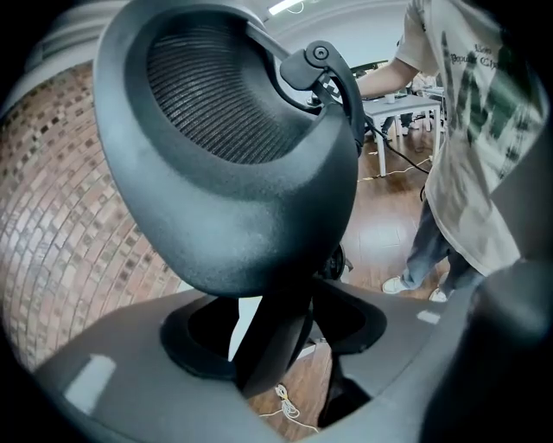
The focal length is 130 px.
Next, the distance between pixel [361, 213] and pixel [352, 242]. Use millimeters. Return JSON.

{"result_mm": 342}

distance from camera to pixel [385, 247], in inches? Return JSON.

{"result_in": 33.3}

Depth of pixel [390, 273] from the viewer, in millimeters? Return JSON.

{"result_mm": 721}

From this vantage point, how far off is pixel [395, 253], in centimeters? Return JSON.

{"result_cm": 77.6}

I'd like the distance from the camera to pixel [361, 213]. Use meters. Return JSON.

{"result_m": 1.166}

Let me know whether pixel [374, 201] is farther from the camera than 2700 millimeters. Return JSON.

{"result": false}

